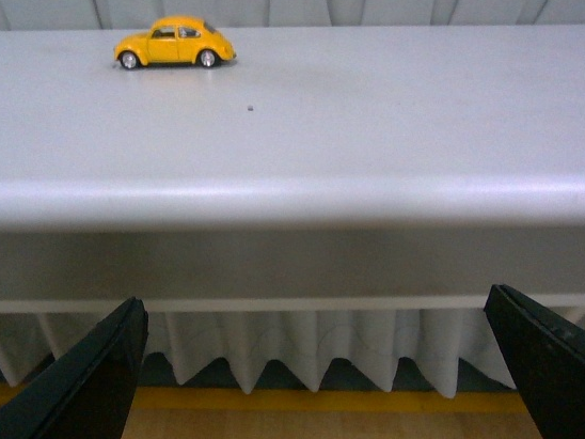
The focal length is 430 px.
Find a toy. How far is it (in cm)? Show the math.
Position in the image: (179, 38)
Opposite edges: (119, 43), (227, 40)
Size in the image = sqrt((227 - 119)^2 + (43 - 40)^2) = 108 px
True size: about 11.5 cm
Depth = focal length * true size / size in the image = 430 * 11.5 / 108 = 45.8 cm
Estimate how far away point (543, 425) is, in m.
0.083
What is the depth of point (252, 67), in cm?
46.1
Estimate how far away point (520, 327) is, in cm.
8.7
